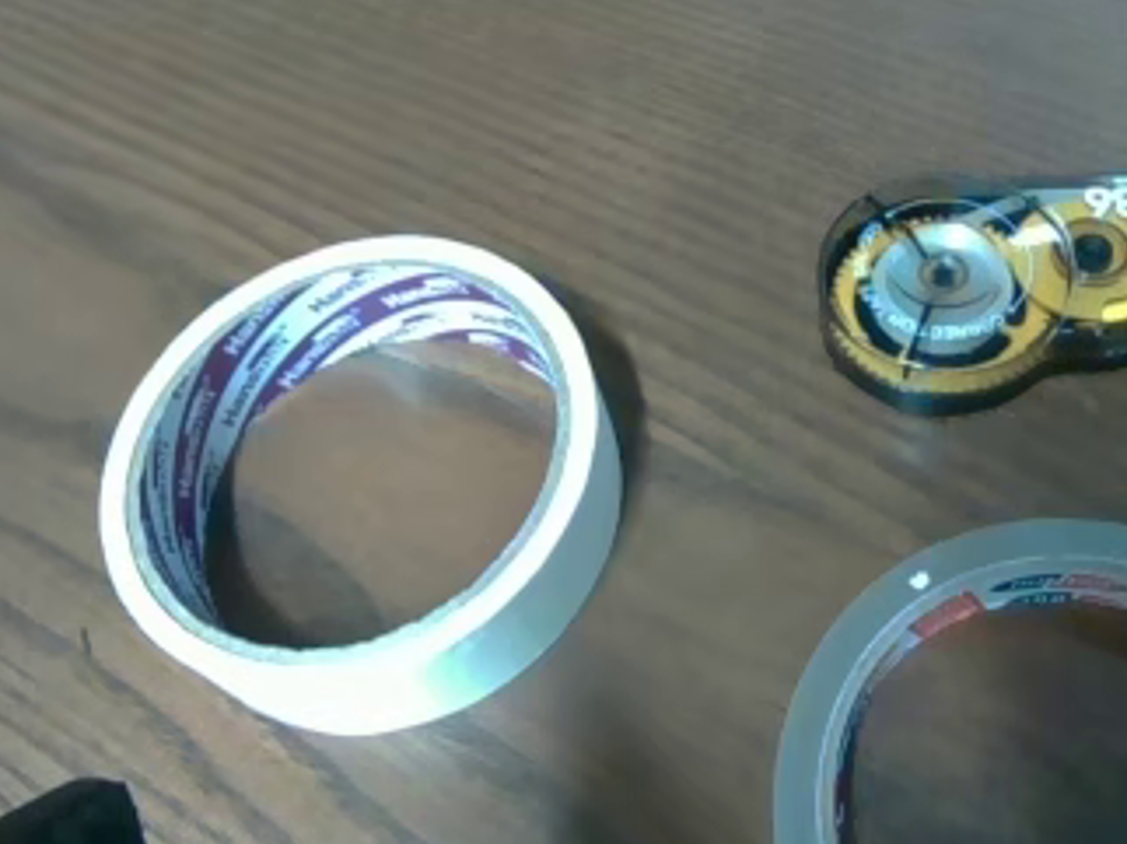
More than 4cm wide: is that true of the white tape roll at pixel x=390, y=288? yes
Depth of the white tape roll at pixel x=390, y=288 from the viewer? 22.7cm
